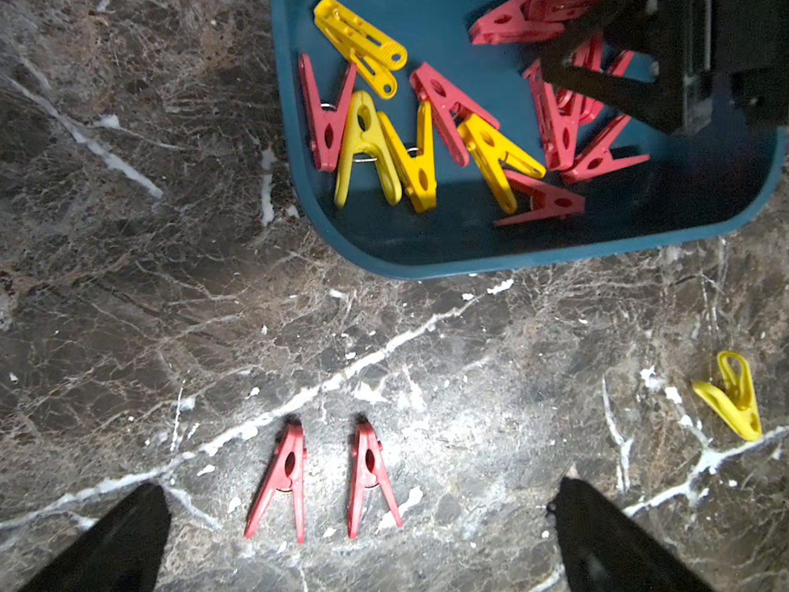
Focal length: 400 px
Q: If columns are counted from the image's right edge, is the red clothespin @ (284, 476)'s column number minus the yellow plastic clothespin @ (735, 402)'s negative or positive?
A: positive
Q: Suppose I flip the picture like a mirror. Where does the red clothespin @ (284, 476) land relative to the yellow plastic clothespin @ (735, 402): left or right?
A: right
